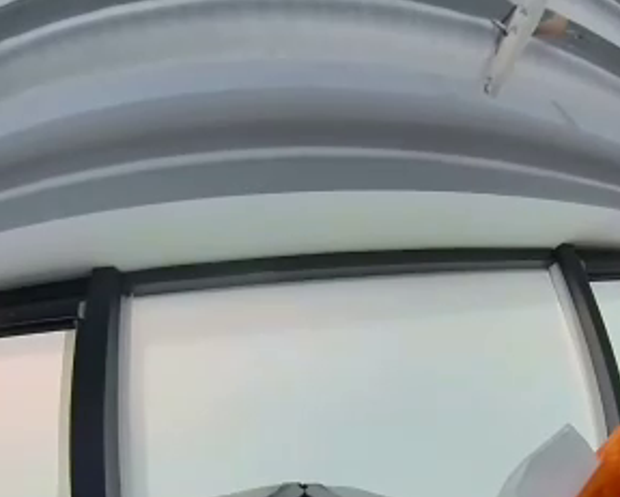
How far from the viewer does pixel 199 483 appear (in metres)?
0.682

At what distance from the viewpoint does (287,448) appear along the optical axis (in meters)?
0.754

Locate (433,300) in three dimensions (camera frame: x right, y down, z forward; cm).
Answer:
(41.6, 16.2, 104.9)

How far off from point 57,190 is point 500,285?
4.728 ft

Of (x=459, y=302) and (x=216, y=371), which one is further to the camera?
(x=459, y=302)

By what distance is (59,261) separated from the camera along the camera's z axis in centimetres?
81.1

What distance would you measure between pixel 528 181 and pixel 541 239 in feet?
1.031

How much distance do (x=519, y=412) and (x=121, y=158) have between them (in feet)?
4.627

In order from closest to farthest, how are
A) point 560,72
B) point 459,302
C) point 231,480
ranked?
point 231,480 < point 560,72 < point 459,302

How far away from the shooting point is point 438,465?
0.756 metres

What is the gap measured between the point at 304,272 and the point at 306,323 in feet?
0.521

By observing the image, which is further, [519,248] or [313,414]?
[519,248]

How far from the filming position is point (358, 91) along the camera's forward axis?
84.8 centimetres

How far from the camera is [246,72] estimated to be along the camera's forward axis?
29.17 inches

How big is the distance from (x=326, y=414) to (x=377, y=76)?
2.938 ft

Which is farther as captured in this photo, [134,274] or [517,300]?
[517,300]

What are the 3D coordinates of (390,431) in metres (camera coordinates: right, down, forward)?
(0.234, 0.503, 0.802)

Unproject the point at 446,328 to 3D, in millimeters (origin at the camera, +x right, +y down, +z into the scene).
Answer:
(449, 246, 999)

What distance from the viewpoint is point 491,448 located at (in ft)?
2.608

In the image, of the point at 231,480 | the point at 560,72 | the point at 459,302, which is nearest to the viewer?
the point at 231,480

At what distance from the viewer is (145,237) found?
2.668 ft

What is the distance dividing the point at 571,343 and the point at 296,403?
1.070 metres

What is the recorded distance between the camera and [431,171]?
0.879 m
